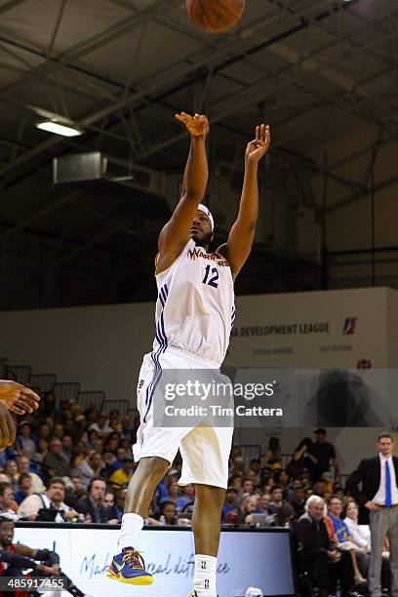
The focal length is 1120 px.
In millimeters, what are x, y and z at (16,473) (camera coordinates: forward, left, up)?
(15539, 2539, -2431)

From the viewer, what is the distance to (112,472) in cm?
1892

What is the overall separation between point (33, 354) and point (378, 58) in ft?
34.8

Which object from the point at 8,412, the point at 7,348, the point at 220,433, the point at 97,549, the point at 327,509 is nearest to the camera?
the point at 8,412

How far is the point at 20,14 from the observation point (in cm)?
1920

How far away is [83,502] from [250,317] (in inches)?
429

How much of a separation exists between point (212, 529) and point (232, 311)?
1176 mm

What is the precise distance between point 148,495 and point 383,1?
1742 cm

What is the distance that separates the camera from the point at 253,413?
23375 mm

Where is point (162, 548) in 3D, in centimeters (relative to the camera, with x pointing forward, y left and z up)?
(1206, 39, -270)

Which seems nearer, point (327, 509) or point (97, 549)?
point (97, 549)

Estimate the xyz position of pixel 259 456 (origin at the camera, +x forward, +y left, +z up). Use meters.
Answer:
(23.47, -1.28, -3.30)

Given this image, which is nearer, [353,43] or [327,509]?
[327,509]

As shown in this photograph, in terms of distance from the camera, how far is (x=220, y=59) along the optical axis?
22.3 meters

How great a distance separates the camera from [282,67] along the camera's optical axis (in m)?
23.2

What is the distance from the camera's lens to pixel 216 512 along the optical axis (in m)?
5.84

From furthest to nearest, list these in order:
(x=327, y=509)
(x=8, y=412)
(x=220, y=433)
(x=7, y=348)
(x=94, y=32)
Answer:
1. (x=7, y=348)
2. (x=94, y=32)
3. (x=327, y=509)
4. (x=220, y=433)
5. (x=8, y=412)

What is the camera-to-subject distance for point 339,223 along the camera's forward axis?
29.5 meters

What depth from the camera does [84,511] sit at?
1438 cm

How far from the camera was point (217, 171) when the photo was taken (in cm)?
2612

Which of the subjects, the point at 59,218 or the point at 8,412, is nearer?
the point at 8,412

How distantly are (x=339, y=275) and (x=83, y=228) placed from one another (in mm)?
7044

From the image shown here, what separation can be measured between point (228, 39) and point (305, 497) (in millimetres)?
8618
